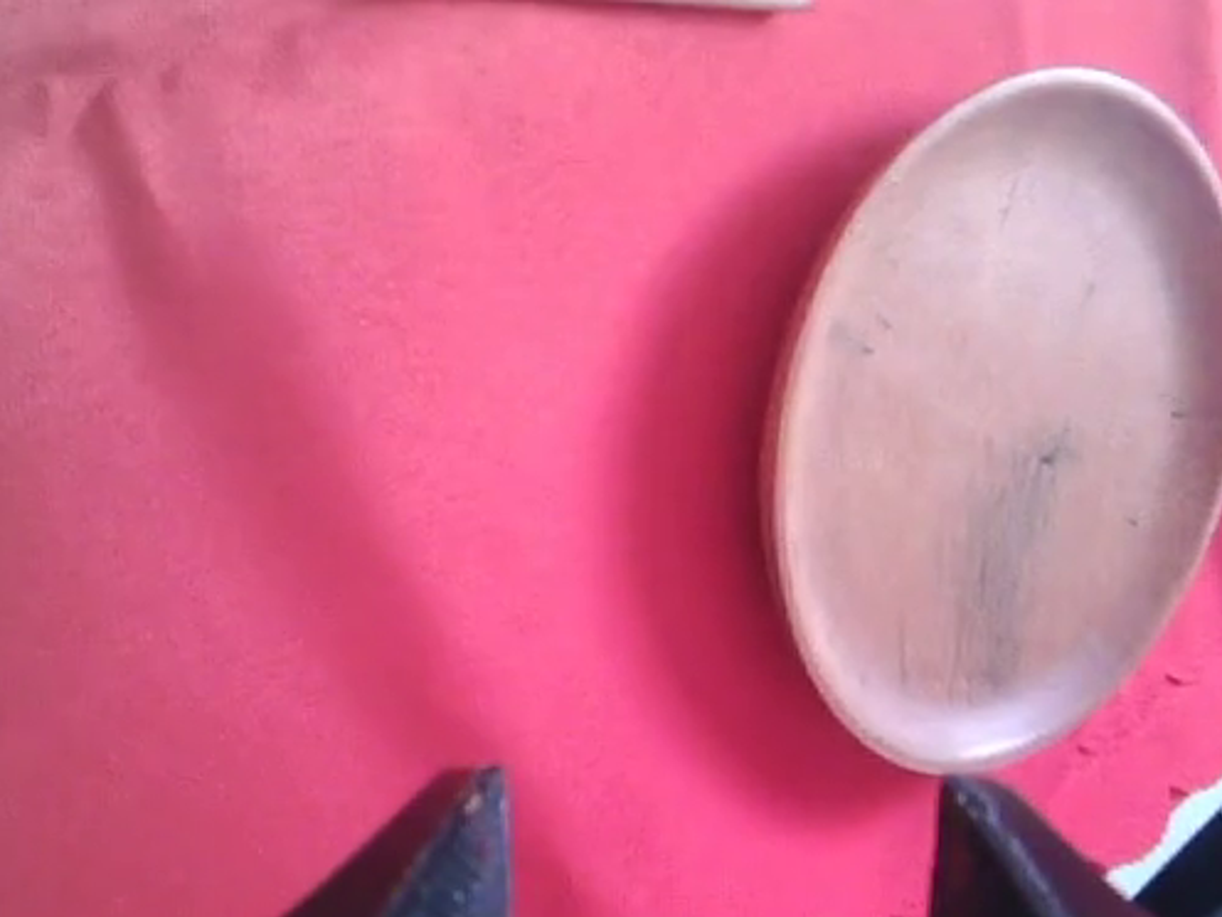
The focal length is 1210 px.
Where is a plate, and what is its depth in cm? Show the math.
Location: (1016, 407)
Opposite edges: (894, 761), (1121, 81)
Apparent span = √((1121 − 894)² + (761 − 81)²) = 717 px
Real span ≈ 14.8 cm
Distance = focal length × real span ÷ apparent span = 1210 × 14.8 ÷ 717 = 25.0 cm
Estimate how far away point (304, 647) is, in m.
0.189
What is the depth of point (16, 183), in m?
0.156
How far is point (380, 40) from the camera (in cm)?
17.6
